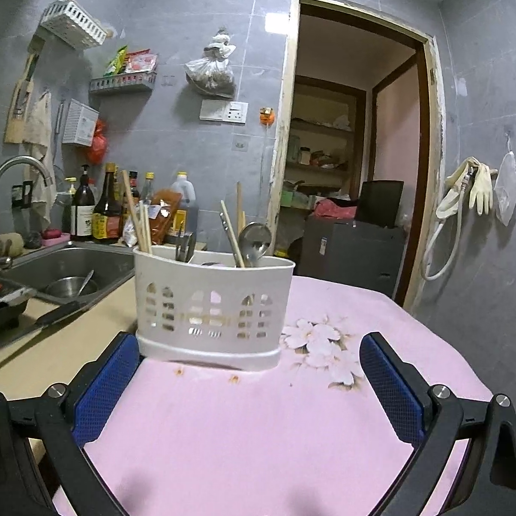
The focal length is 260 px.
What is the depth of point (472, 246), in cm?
78.1
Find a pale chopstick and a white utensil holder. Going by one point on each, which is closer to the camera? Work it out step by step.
Pale chopstick: pixel (232, 235), depth ~ 31.5 cm
White utensil holder: pixel (213, 315), depth ~ 27.9 cm
Comparison: 27.9 < 31.5
Closer: white utensil holder
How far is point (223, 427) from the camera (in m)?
0.202
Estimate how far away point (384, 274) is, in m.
1.401
